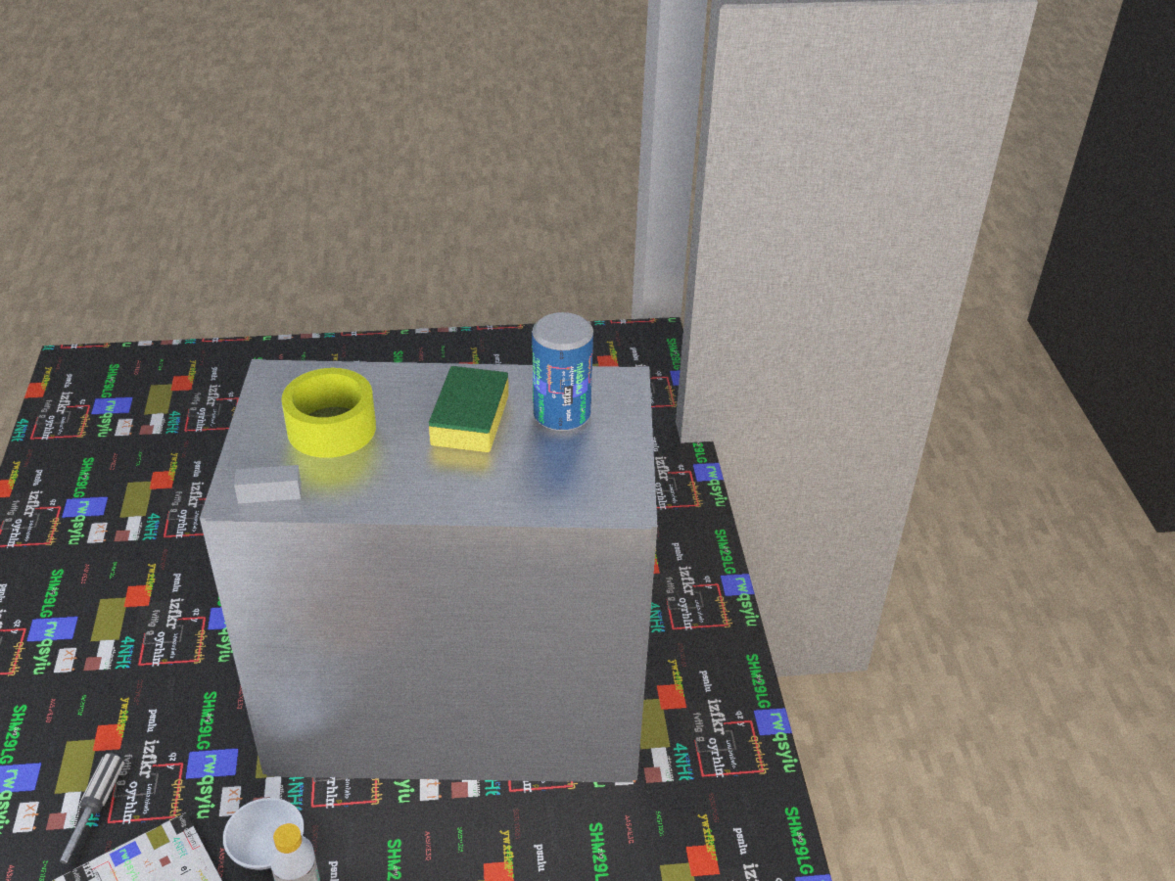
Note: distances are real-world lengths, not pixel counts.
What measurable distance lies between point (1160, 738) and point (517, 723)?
1.52 m

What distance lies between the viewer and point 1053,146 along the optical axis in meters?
4.28

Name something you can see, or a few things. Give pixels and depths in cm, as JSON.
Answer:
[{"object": "sponge", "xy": [469, 409], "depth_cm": 143.4}]

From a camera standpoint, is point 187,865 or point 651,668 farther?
point 651,668

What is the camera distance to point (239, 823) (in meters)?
1.57

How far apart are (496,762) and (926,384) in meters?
0.97

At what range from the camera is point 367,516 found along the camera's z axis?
4.438 ft

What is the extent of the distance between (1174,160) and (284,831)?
231.0 centimetres

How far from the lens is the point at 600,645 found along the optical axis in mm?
1470

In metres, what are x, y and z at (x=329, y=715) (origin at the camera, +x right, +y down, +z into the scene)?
(-0.310, 0.330, 1.557)

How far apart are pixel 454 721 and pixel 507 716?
65 mm

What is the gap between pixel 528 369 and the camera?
154.5cm

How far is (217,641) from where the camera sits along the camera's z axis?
5.922 feet

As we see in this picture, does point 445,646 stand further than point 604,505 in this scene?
Yes

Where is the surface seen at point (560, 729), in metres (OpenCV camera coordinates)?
(-0.033, 0.351, 1.574)

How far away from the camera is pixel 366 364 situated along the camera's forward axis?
1.55 metres

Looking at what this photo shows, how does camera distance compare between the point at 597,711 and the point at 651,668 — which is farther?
the point at 651,668

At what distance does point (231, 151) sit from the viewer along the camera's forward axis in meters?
4.14
